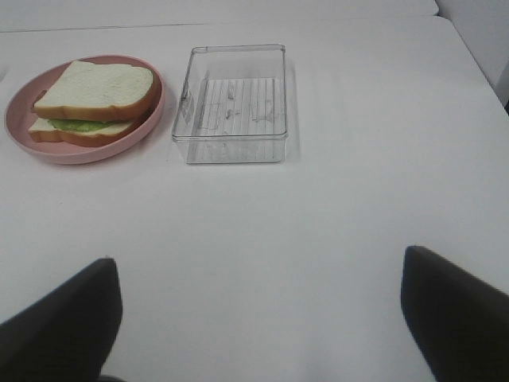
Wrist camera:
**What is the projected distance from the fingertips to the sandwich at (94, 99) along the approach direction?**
Counting only the direction the gripper points, the sandwich at (94, 99) is ahead of the jaw tips by 15.4 in.

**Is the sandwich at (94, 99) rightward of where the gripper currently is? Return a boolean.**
False

